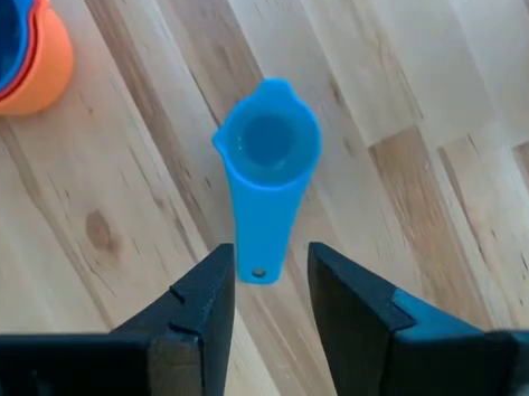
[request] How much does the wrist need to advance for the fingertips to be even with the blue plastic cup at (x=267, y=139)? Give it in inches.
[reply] The blue plastic cup at (x=267, y=139): 5.5 inches.
